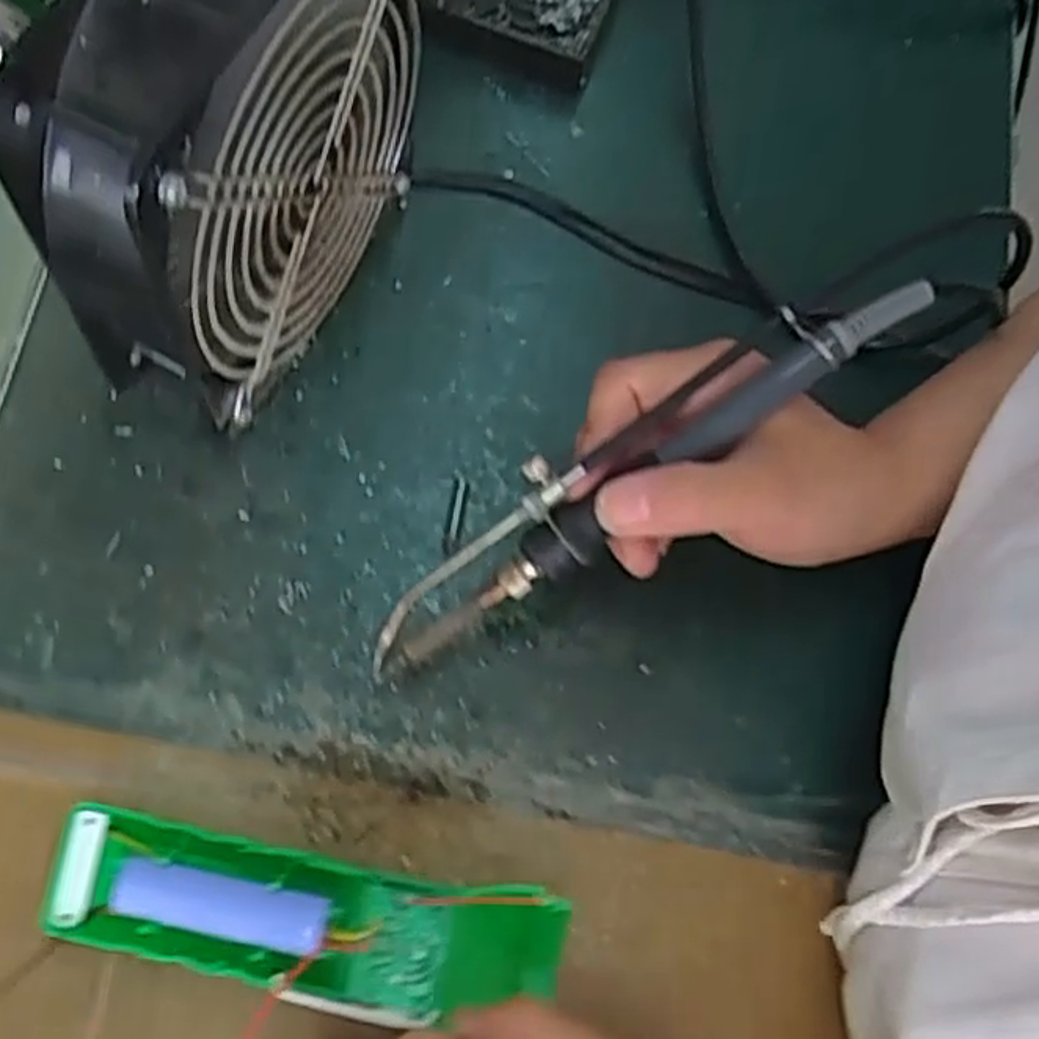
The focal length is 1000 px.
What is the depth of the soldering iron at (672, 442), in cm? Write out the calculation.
Edges: (380, 678), (908, 284)
Real size across the line of sight ≈ 20.9 cm
Apparent size = √((908 − 380)² + (678 − 284)²) = 659 px
Distance = focal length × real size ÷ apparent size = 1000 × 20.9 ÷ 659 = 31.7 cm
